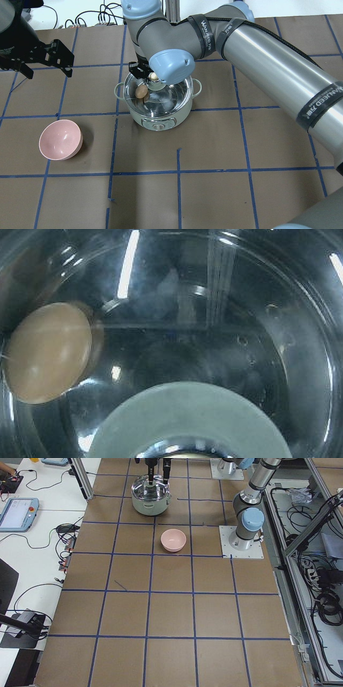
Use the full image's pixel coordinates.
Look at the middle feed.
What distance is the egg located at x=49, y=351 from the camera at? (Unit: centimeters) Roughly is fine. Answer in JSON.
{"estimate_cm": 26}
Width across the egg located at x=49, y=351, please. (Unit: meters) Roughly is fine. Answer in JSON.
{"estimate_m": 0.04}
